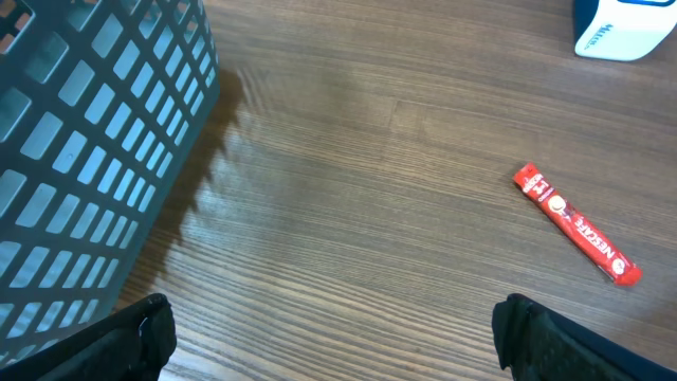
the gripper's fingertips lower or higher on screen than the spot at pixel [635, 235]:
Lower
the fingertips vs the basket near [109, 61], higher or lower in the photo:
Lower
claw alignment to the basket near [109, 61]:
Left: 15 centimetres, up: 5 centimetres
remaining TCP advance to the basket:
16 centimetres
